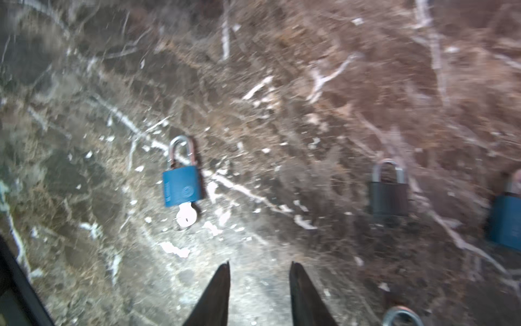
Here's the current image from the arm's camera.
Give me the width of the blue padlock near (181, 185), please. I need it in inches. My estimate is 1.4 inches.
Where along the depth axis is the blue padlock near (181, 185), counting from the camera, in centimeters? It's 18.5 centimeters away.
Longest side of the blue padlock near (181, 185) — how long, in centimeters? My estimate is 7.1 centimeters.
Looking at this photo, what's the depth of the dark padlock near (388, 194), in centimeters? 16.7 centimeters from the camera.
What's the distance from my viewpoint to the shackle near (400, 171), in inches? Approximately 7.0 inches.
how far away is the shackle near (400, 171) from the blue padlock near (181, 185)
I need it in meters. Around 0.217 meters, point to point.
